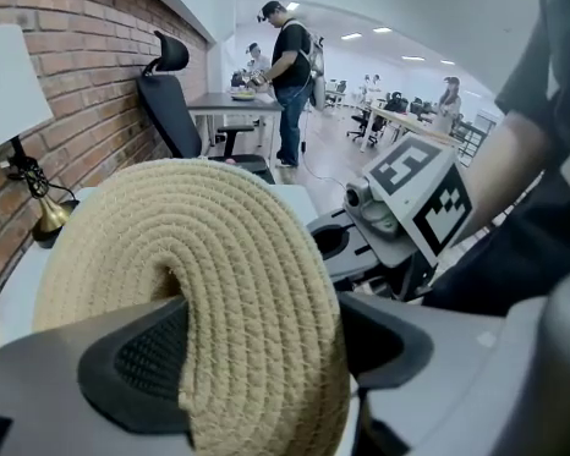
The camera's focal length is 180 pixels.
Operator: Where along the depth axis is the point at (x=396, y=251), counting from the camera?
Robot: 136mm
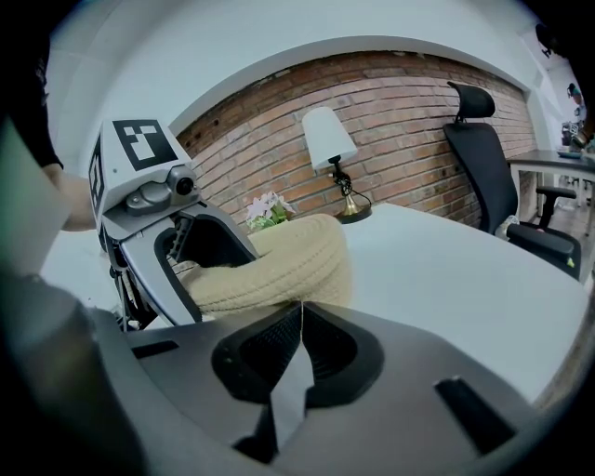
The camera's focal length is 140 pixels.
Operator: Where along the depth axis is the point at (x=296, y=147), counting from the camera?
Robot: 519mm
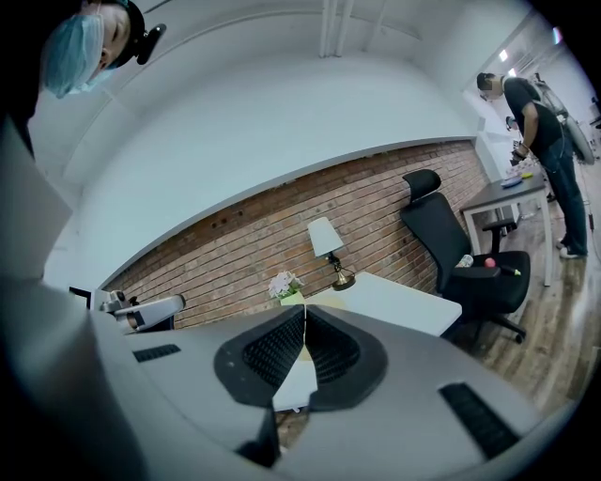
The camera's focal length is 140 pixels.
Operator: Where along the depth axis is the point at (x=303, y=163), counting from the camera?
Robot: 750mm
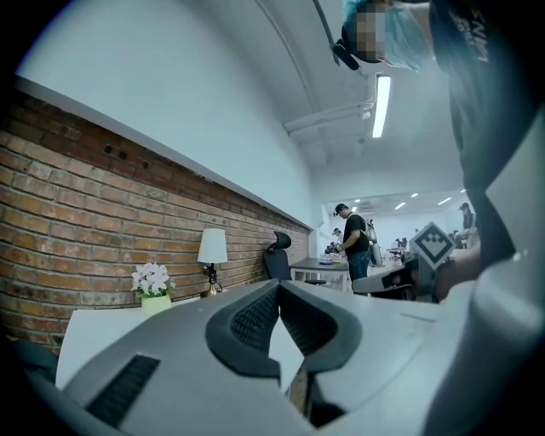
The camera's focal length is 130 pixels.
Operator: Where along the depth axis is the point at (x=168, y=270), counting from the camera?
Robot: 492mm
